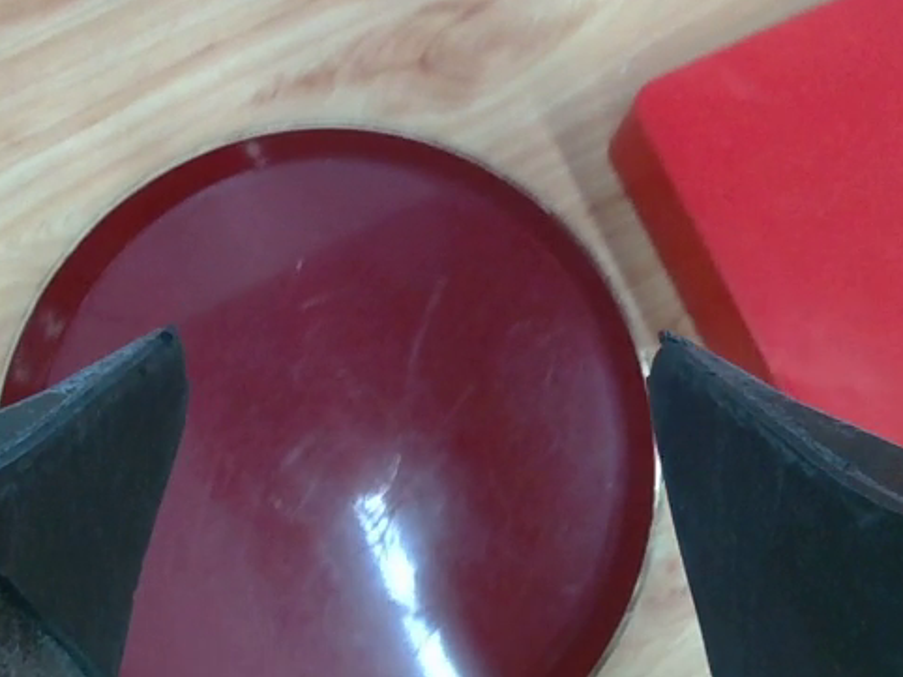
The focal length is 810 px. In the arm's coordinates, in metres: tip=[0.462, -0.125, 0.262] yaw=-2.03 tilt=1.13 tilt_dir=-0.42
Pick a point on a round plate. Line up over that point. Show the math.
Round plate: at (407, 516)
Where the gripper would land: (453, 413)
Gap right in the image ≈ -0.022 m
Gap up in the image ≈ -0.046 m
Image right, in the arm's axes = (cos(yaw), sin(yaw)) = (cos(-2.03), sin(-2.03)) = (-0.443, -0.896)
Image up, in the arm's axes = (-sin(yaw), cos(yaw)) = (0.896, -0.443)
Move = gap right × image right + gap up × image up = -0.022 × (-0.443, -0.896) + (-0.046) × (0.896, -0.443) = (-0.031, 0.040) m
Target = tip + move = (0.462, -0.125) + (-0.031, 0.040) = (0.431, -0.085) m
Distance to move = √((-0.031)² + 0.040²) = 0.051 m
Lined up before moving (within 0.02 m)? 0.051 ≥ 0.02, so no
